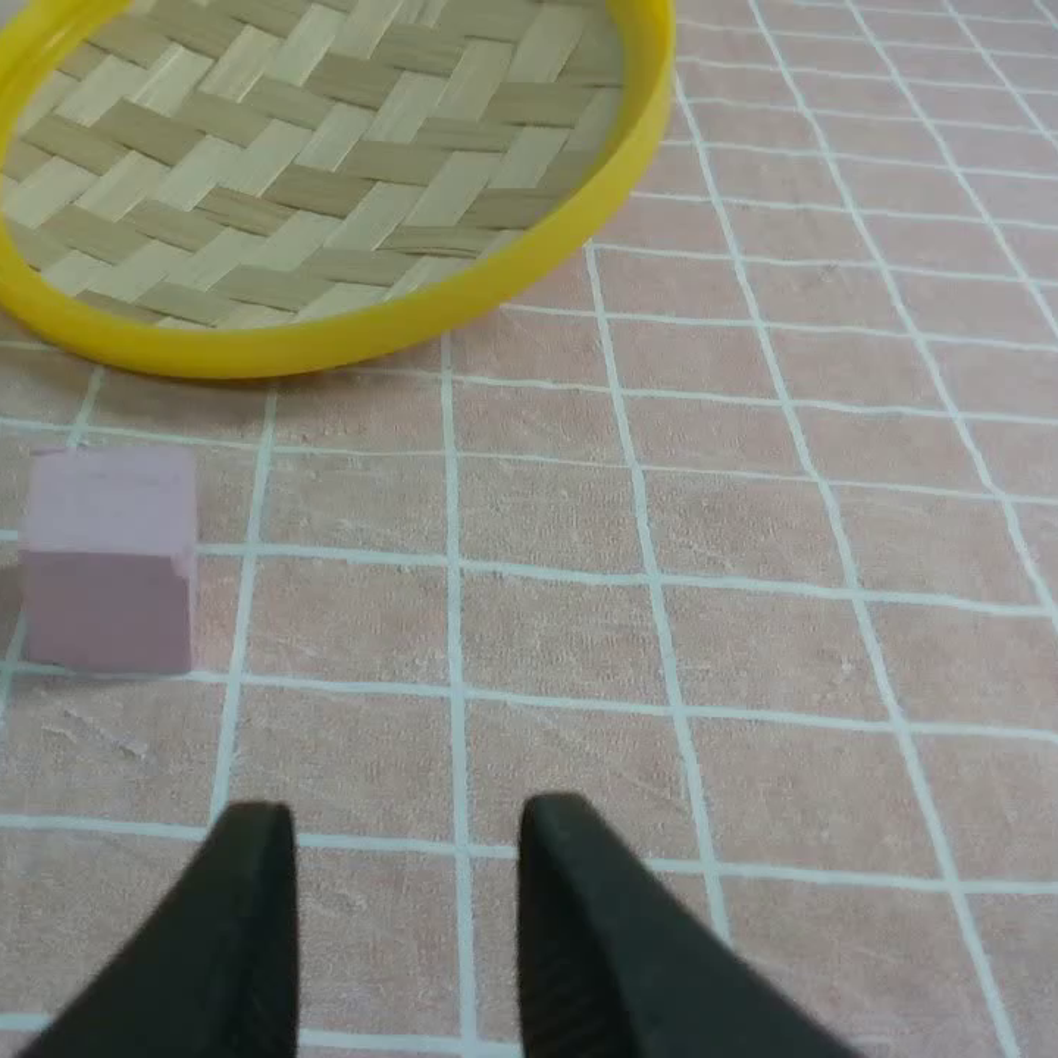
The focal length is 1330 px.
Say the depth of the pink cube near 110,516. Roughly is fine.
11 inches.
